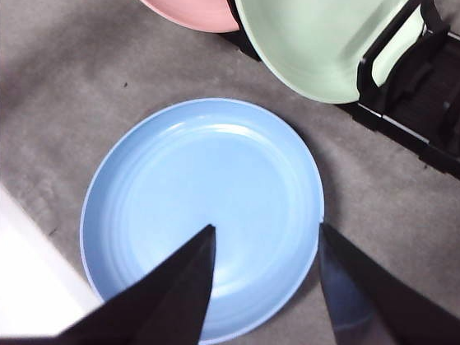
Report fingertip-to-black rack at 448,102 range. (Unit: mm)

Approximately 181 mm.

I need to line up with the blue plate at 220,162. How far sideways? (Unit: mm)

40 mm left.

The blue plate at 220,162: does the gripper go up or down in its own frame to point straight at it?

Down.

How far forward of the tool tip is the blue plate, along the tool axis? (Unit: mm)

Approximately 201 mm.

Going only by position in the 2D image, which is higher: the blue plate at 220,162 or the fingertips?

The blue plate at 220,162.

